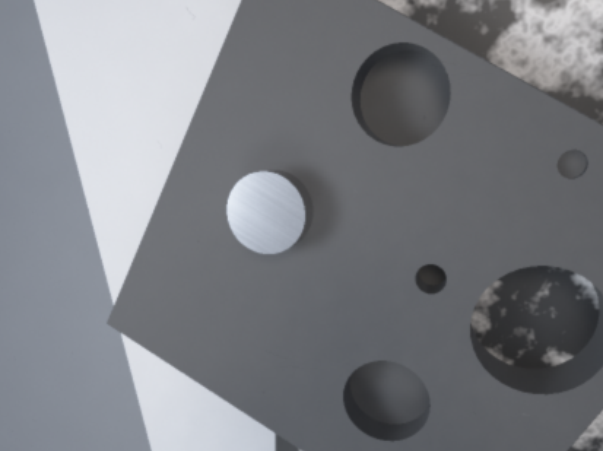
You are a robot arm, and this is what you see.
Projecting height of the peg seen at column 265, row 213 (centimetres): 1.1
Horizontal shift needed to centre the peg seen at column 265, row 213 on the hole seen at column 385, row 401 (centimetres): 9.5
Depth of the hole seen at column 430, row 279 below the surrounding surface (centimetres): 1.3
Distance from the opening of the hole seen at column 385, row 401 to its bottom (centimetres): 1.4
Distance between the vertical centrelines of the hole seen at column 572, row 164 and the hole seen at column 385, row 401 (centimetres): 12.1
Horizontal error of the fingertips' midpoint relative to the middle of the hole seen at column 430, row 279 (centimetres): 1.6
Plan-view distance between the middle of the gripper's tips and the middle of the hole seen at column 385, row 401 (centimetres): 4.5
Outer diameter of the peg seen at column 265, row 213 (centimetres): 3.3
